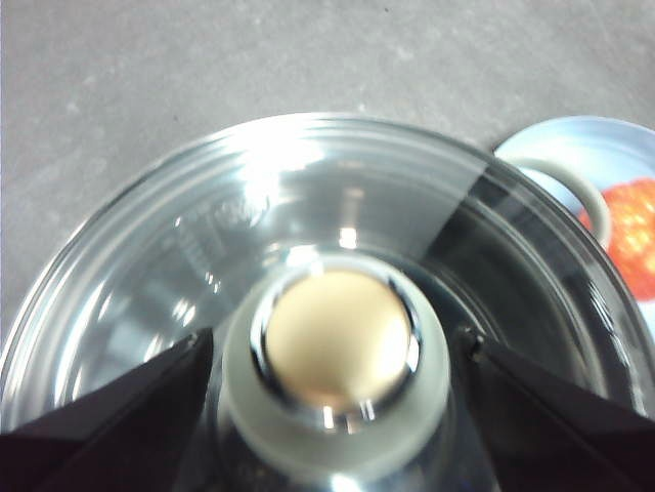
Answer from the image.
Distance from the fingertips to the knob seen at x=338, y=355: 8 mm.
